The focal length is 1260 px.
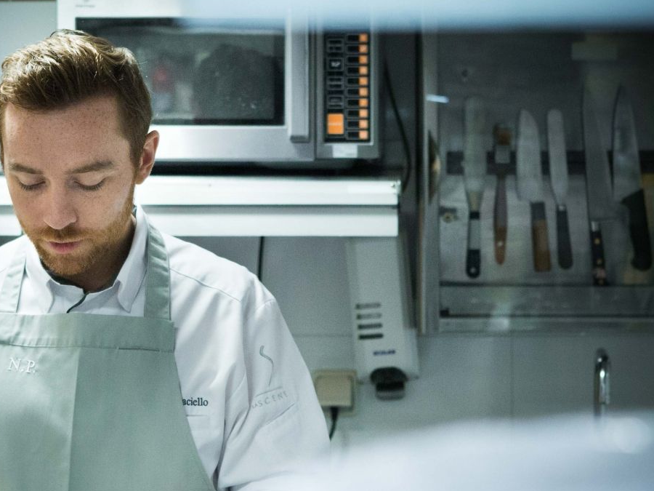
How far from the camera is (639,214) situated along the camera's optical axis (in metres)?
2.34

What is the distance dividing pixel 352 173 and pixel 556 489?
182 centimetres

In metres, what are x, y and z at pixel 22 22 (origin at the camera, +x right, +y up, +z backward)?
(-0.58, 0.42, -2.41)

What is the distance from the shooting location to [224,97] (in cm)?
199

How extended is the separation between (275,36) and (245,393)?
76 cm

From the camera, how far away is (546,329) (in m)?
2.37

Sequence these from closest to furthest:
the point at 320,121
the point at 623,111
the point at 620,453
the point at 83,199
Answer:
the point at 620,453 < the point at 83,199 < the point at 320,121 < the point at 623,111

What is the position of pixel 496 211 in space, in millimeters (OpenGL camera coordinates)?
(313, 62, -2363)

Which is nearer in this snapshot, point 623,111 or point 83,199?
point 83,199

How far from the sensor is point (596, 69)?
2366 mm

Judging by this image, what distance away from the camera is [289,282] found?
96.0 inches

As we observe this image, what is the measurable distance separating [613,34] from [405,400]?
77 centimetres

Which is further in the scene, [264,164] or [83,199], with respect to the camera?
[264,164]

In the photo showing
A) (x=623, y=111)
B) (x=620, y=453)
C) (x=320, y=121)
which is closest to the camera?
(x=620, y=453)

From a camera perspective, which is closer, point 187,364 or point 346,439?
point 187,364

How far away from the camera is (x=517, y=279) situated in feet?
7.78

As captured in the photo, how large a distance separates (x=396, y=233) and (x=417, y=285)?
43 cm

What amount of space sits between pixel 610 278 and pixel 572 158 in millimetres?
231

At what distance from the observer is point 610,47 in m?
2.35

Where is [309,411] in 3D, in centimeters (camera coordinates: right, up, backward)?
(-2, -18, -138)

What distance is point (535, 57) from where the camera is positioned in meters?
2.37

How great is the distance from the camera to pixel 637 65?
2.36 meters

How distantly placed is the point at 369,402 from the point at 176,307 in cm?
107
